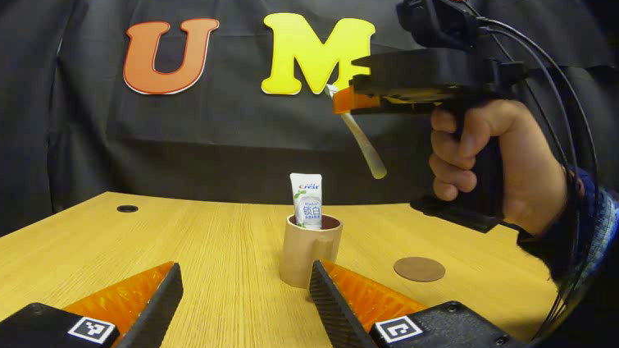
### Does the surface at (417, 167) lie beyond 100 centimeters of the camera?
No

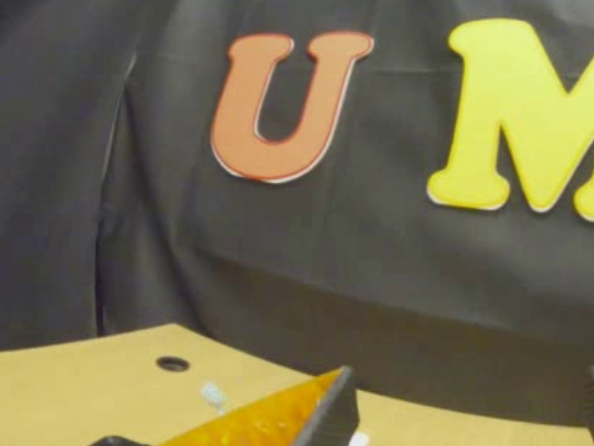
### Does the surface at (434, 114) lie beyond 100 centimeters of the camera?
No

